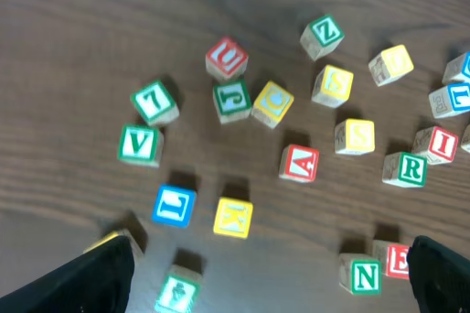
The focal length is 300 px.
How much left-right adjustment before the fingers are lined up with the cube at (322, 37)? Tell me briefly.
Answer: Probably 55 mm right.
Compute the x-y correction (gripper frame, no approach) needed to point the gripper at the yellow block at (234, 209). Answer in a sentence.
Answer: Go 29 mm left and 90 mm down.
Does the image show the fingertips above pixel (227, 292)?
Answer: Yes.
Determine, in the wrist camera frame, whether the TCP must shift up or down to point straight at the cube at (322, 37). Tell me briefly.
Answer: Up from the camera's view.
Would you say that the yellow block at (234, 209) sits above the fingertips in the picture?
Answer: Yes.
